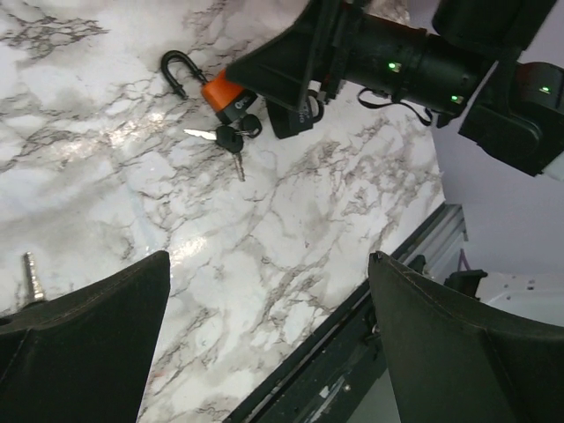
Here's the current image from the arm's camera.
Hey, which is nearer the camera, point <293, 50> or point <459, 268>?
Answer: point <293, 50>
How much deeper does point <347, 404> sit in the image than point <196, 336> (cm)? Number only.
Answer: 15.8
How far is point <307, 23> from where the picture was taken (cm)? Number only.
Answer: 25.9
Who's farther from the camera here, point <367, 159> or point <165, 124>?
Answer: point <367, 159>
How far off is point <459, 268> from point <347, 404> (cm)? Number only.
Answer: 44.3
